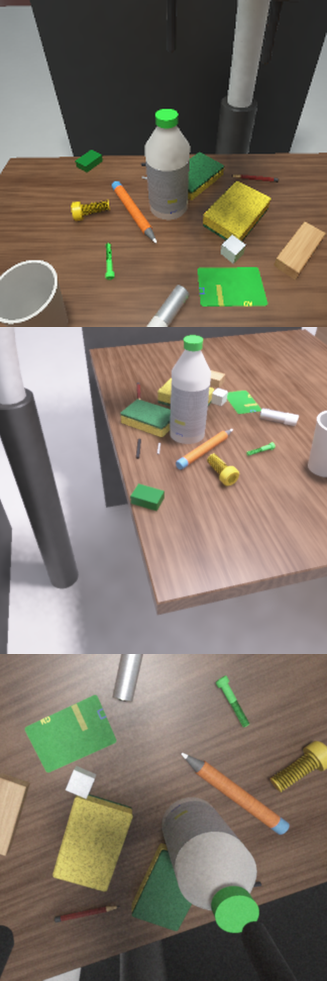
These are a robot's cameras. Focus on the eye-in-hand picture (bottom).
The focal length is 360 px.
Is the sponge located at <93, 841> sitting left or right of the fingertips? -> Left
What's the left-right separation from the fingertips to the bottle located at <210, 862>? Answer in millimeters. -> Right 67 millimeters
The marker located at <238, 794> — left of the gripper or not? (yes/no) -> No
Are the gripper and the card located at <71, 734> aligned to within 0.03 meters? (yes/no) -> No
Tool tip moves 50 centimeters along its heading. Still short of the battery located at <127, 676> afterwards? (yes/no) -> No
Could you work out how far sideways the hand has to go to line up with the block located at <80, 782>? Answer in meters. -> Left 0.045 meters
